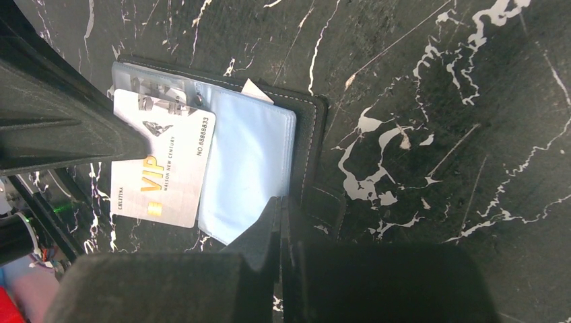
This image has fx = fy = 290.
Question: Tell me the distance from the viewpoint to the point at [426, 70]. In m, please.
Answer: 0.106 m

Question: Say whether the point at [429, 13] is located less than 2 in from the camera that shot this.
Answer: no

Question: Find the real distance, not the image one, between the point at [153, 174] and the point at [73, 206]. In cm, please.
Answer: 23.6 cm

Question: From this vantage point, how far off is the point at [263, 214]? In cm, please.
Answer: 11.3 cm

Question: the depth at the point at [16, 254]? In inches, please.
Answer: 15.7 in

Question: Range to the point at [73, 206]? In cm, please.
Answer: 33.7 cm

